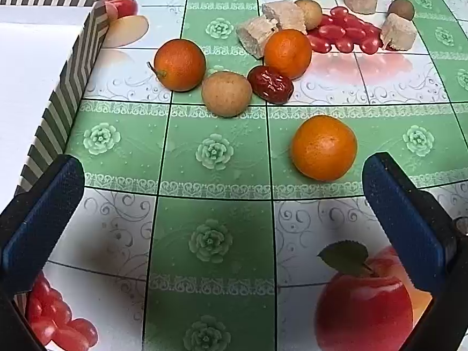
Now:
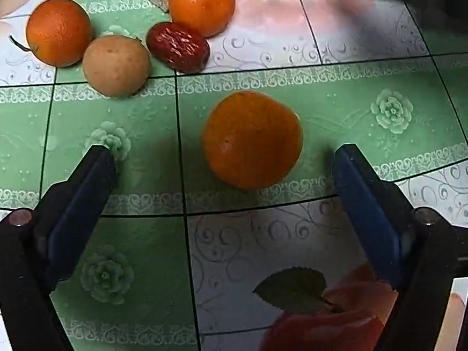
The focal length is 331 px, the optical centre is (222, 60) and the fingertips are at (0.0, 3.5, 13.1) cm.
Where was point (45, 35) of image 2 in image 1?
[175, 65]
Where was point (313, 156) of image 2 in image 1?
[360, 167]
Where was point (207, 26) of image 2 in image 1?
[292, 72]
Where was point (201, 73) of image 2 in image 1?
[285, 105]
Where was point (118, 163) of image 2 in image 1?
[223, 163]
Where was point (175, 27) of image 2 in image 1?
[271, 70]
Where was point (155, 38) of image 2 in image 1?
[256, 76]
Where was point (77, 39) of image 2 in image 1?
[197, 72]
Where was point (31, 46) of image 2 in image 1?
[158, 73]
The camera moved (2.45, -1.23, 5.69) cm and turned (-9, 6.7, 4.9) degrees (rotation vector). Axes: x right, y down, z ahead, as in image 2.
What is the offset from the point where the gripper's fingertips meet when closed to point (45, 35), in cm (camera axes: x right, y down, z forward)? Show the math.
Same point in image 1: (175, 65)
Lens distortion: too large to triangulate
Depth ~ 12.5 cm
Right of the camera ~ -7.4 cm
Down from the camera ~ -1.0 cm
From the fingertips = (right, down, depth) - fingertips = (-7.4, -1.0, 12.5) - (0.0, 3.5, 13.1) = (-7.4, -4.5, -0.6) cm
Would the fingertips close on that exact spot? no
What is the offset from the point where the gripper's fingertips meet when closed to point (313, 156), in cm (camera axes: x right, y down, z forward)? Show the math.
Same point in image 1: (360, 167)
Lens distortion: too large to triangulate
Depth ~ 12.4 cm
Right of the camera ~ 3.6 cm
Down from the camera ~ 3.8 cm
From the fingertips = (right, down, depth) - fingertips = (3.6, 3.8, 12.4) - (0.0, 3.5, 13.1) = (3.6, 0.3, -0.7) cm
Would the fingertips close on that exact spot? maybe
